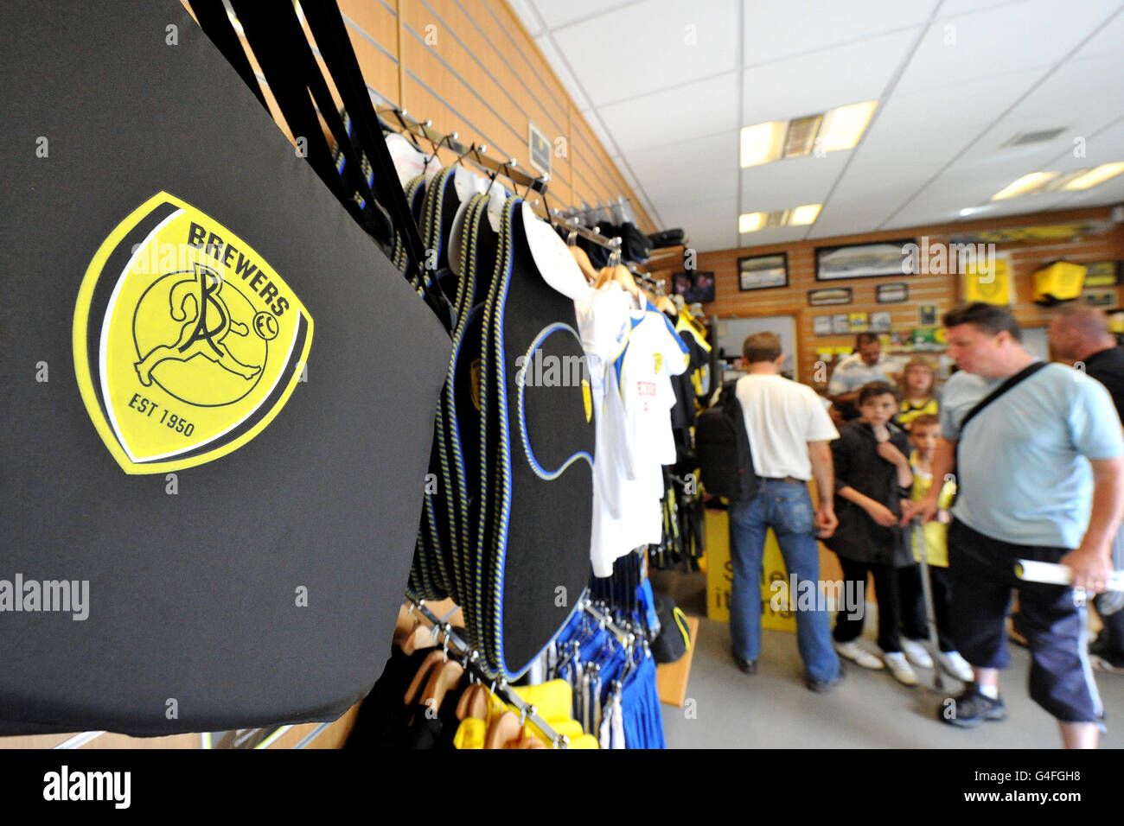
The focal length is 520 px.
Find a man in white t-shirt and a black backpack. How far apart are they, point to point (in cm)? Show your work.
Man in white t-shirt: pixel (783, 508), depth ≈ 239.4 cm
Black backpack: pixel (725, 449), depth ≈ 243.3 cm
Offset across the image ≈ 36.8 cm
Depth offset = 243.3 - 239.4 = 3.9 cm
Distance = √(offset across the image² + depth offset²) = √(36.8² + 3.9²) = 37.0 cm
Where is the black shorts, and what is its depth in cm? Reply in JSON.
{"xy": [1034, 621], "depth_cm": 177.7}
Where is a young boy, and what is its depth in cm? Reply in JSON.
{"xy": [871, 525], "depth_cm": 246.8}
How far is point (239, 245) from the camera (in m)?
0.649
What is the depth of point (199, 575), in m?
0.621
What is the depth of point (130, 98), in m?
0.610
